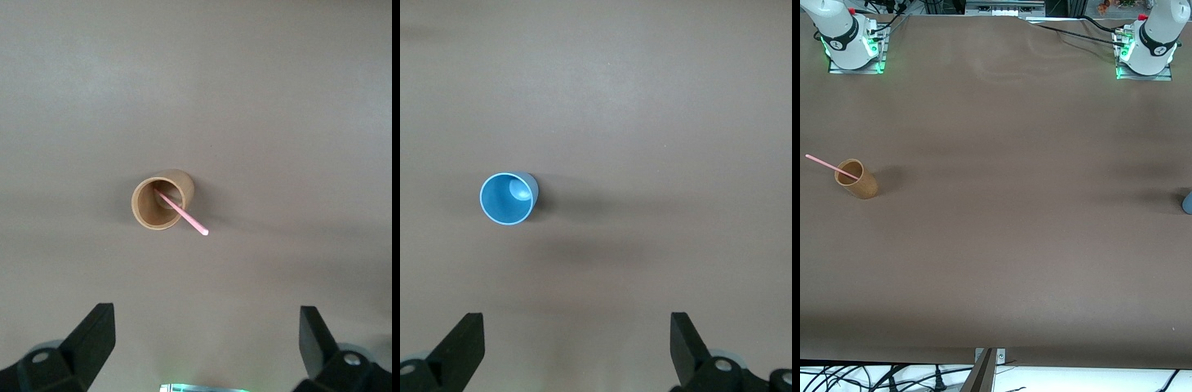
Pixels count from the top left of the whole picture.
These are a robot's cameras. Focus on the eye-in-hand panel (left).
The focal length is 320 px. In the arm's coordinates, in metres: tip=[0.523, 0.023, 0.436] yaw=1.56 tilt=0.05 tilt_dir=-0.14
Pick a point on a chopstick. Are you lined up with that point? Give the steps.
Chopstick: pixel (188, 216)
Where the gripper would land: (224, 190)
Error right in the image ≈ -0.047 m
Error up in the image ≈ -0.013 m
Image right, in the arm's axes = (cos(yaw), sin(yaw)) = (cos(1.56), sin(1.56)) = (0.011, 1.000)
Image up, in the arm's axes = (-sin(yaw), cos(yaw)) = (-1.000, 0.011)
Move = error right · image right + error up · image up = -0.047 · (0.011, 1.000) + (-0.013) · (-1.000, 0.011) = (0.012, -0.047) m
New position = tip + move = (0.523, 0.023) + (0.012, -0.047) = (0.535, -0.024) m
Length of the move = √(0.012² + (-0.047)²) = 0.049 m
Lined up (within 0.02 m)? 0.049 ≥ 0.02, so no
